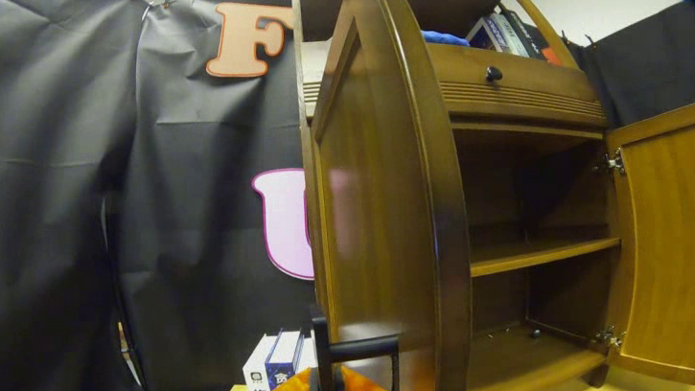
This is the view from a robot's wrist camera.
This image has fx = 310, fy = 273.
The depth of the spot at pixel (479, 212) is 675 millimeters.
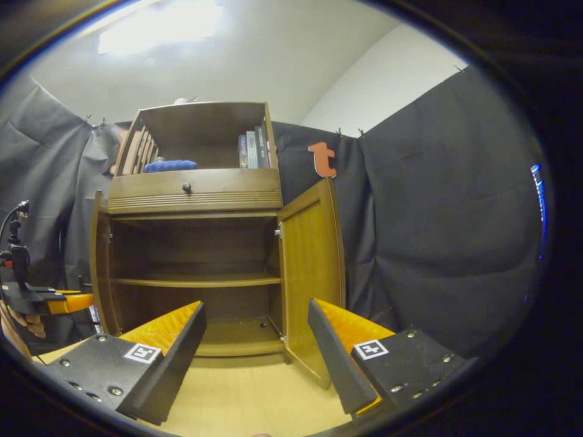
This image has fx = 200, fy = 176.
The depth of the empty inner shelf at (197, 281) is 503 millimeters.
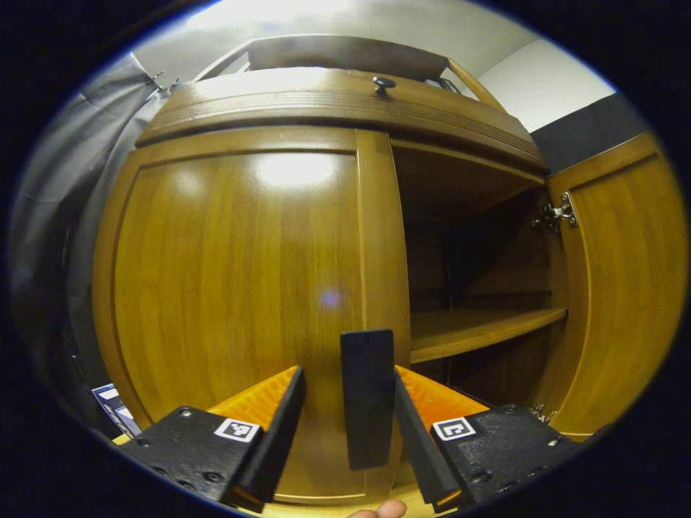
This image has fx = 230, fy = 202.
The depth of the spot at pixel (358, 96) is 196 millimeters.
